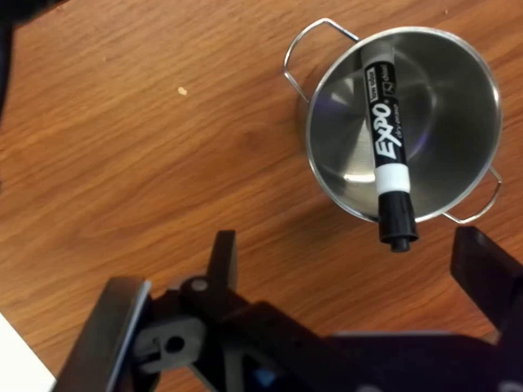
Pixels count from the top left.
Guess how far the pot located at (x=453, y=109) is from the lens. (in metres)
0.228 m
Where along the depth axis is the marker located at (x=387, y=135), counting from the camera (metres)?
0.206 m
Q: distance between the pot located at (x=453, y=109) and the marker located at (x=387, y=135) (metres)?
0.054 m
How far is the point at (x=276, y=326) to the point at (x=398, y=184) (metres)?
0.134 m
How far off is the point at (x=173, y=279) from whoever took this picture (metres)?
0.297 m
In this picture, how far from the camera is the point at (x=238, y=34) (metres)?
0.247 m
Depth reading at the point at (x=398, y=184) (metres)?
0.200 m
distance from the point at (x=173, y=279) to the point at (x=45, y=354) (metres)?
0.116 m
